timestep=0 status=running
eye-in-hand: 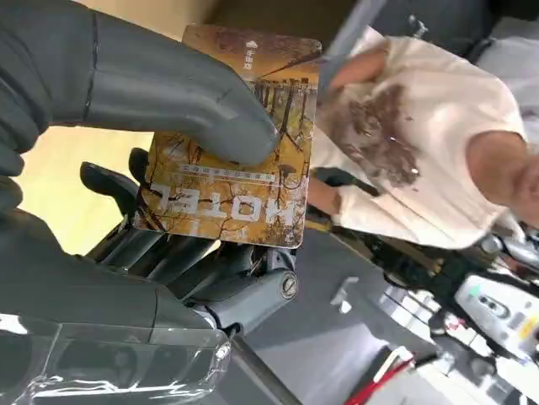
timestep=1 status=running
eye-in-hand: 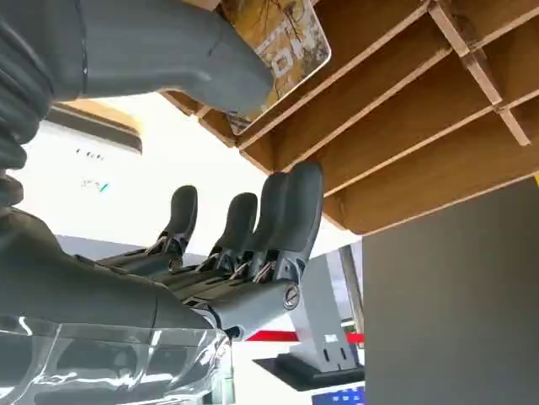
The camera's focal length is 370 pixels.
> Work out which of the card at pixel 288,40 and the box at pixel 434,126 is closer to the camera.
the card
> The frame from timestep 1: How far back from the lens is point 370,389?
roughly 0.26 m
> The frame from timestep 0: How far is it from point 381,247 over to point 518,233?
roughly 0.63 m
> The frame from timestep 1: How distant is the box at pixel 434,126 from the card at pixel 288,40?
roughly 0.07 m
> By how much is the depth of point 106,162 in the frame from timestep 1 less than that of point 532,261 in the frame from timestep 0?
1.25 m
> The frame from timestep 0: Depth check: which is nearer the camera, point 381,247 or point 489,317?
point 489,317
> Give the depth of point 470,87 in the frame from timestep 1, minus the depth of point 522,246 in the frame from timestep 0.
-1.45 m
